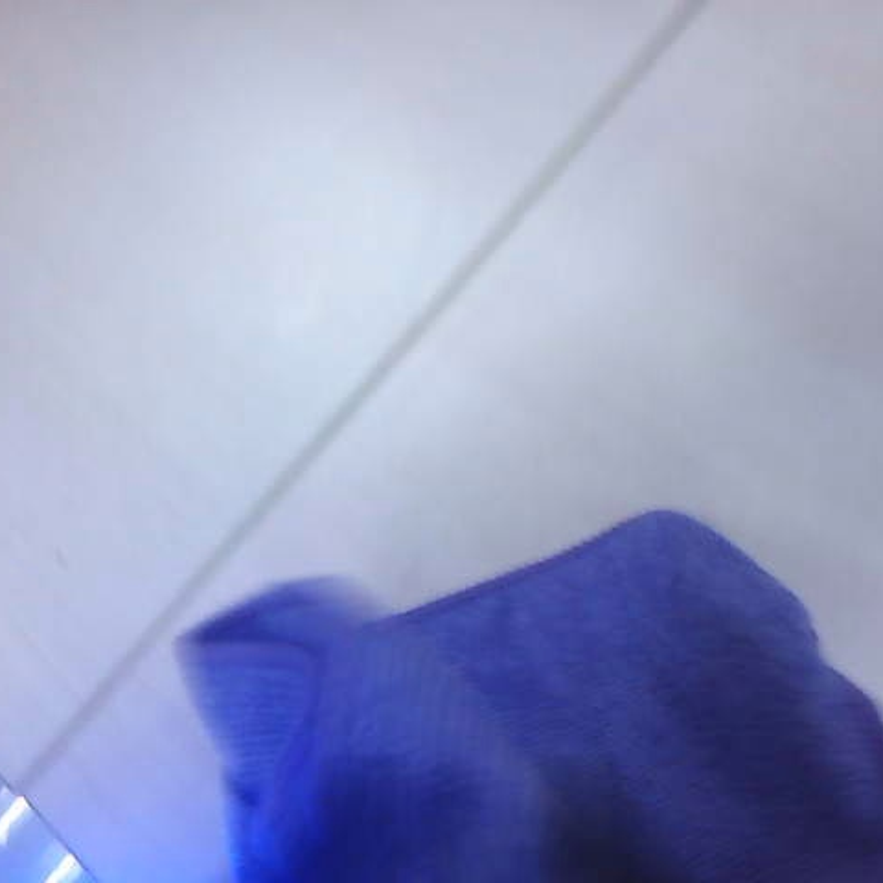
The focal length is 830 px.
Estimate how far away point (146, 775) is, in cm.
26.0
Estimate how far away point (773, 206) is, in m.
0.291
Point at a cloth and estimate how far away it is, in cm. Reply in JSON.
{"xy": [622, 709], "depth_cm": 23.4}
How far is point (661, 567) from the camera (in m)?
0.246
